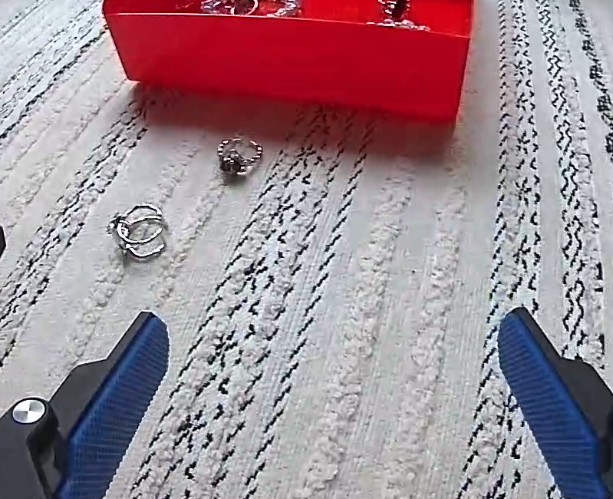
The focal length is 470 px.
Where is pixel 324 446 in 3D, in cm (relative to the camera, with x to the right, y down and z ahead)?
(0.5, 6.6, 14.7)

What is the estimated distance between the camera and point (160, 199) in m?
0.214

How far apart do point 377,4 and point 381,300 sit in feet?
0.737

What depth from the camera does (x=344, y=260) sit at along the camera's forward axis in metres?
0.187

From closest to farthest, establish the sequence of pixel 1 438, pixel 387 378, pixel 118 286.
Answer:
pixel 1 438 < pixel 387 378 < pixel 118 286

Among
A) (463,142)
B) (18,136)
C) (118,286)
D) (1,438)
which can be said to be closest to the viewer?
(1,438)

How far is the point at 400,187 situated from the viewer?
0.205 metres

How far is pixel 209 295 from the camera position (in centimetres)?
18.4

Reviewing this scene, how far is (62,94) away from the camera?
0.903 ft

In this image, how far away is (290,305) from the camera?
0.178 metres

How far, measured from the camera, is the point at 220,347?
17.1 cm

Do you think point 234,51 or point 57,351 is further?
point 234,51

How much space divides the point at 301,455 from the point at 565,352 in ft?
0.331

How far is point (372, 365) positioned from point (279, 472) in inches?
1.94

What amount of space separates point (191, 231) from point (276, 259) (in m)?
0.040

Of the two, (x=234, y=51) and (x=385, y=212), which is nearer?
(x=385, y=212)

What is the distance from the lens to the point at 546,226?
185mm

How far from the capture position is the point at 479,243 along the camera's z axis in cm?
18.5

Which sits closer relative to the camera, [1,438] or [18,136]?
[1,438]

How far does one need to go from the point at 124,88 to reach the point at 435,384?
24.4 centimetres

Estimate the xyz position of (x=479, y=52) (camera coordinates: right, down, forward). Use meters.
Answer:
(0.106, -0.119, 0.258)

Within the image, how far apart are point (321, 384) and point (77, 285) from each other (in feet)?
0.373

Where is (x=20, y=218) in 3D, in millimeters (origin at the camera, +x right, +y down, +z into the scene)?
(-151, -11, 216)
